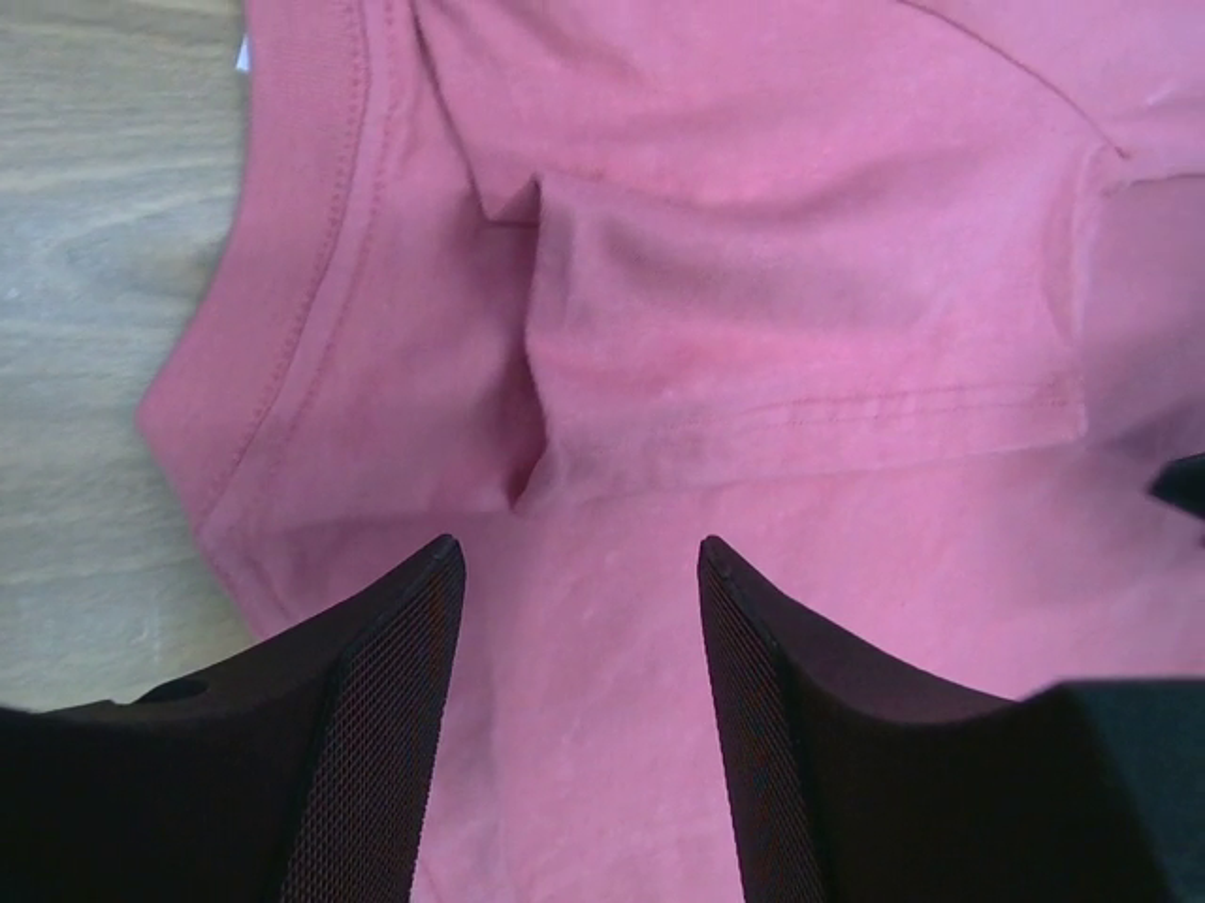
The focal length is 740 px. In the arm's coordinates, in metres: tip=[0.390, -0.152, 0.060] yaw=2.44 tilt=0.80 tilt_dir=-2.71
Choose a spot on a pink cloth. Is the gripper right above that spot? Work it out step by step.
Pink cloth: pixel (825, 283)
Where the gripper would land: (517, 508)
Offset right in the picture: about 0.088 m
Offset up in the picture: about 0.057 m
Picture right, in the arm's axes = (cos(yaw), sin(yaw)) = (cos(2.44), sin(2.44)) = (-0.764, 0.645)
Picture up, in the arm's axes = (-sin(yaw), cos(yaw)) = (-0.645, -0.764)
Move = offset right * picture right + offset up * picture up = 0.088 * (-0.764, 0.645) + 0.057 * (-0.645, -0.764) = (-0.104, 0.013) m
New position = tip + move = (0.390, -0.152) + (-0.104, 0.013) = (0.286, -0.139) m
Distance to move = sqrt((-0.104)^2 + 0.013^2) = 0.105 m
Lined up (within 0.02 m)? 0.105 >= 0.02, so no
